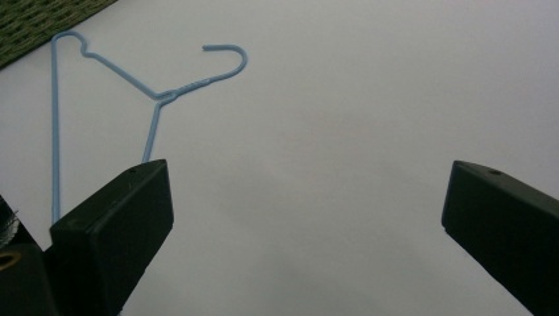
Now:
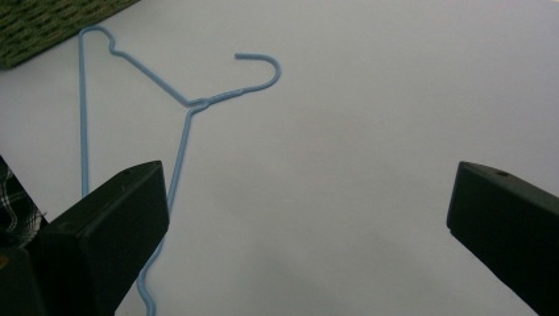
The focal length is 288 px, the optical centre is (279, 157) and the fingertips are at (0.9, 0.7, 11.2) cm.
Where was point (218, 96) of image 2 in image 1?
[185, 87]
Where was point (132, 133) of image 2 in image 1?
[103, 130]
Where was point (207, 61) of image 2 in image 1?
[175, 55]
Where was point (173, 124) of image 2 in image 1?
[143, 118]
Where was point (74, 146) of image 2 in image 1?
[46, 147]
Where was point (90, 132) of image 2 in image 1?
[62, 132]
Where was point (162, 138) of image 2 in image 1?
[132, 132]
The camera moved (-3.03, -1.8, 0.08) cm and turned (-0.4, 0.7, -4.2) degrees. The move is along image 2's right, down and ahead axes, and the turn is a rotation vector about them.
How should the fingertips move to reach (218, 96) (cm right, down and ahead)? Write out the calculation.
Match in image 1: (185, 87)
Lens distortion: small
With the camera's turn undone = (185, 87) rotated by (0.4, -0.7, 4.2) degrees = (186, 78)
Shift in x = 186 − 218 = -32 px
Pixels from centre = 186 − 279 = -93 px
Depth = (focal length × move right − pixels from centre × move ahead) ÷ shift = (288 × (-3.03) − (-93) × 0.08) ÷ (-32) = (-872.64 − (-7.44)) ÷ (-32) = -865.2 ÷ (-32) = 27.0 cm
Right of the camera = (x − centre x) × depth ÷ focal length = (218 − 279) × 27.0 ÷ 288 = -5.7 cm
Down from the camera = (y − centre y) × depth ÷ focal length = (96 − 157) × 27.0 ÷ 288 = -5.7 cm
Offset = (right, down, depth) − fingertips = (-5.7, -5.7, 27.0) − (0.9, 0.7, 11.2) = (-6.6, -6.4, 15.8) cm
Between the fingers? no
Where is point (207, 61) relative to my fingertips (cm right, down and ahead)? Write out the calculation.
Match in image 1: (175, 55)
Lens distortion: small
With the camera's turn undone = (175, 55) rotated by (0.4, -0.7, 4.2) degrees = (179, 45)
Shift in x = 179 − 207 = -28 px
Pixels from centre = 179 − 279 = -100 px
Depth = (focal length × move right − pixels from centre × move ahead) ÷ shift = (288 × (-3.03) − (-100) × 0.08) ÷ (-28) = (-872.64 − (-8)) ÷ (-28) = -864.64 ÷ (-28) = 30.9 cm
Right of the camera = (x − centre x) × depth ÷ focal length = (207 − 279) × 30.9 ÷ 288 = -7.7 cm
Down from the camera = (y − centre y) × depth ÷ focal length = (61 − 157) × 30.9 ÷ 288 = -10.3 cm
Offset = (right, down, depth) − fingertips = (-7.7, -10.3, 30.9) − (0.9, 0.7, 11.2) = (-8.6, -11.0, 19.7) cm
Between the fingers? no
